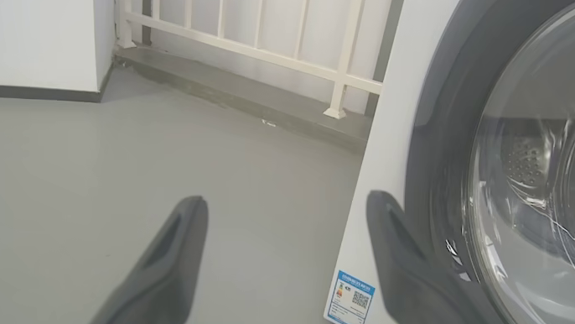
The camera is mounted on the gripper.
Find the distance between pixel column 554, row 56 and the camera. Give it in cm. Approximately 46 cm
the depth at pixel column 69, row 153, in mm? Approximately 1225 mm
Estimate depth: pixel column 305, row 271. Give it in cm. Approximately 90 cm
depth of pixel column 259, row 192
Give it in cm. Approximately 117 cm
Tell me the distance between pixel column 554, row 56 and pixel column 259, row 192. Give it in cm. Approximately 83 cm
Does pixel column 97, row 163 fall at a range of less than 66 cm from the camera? No
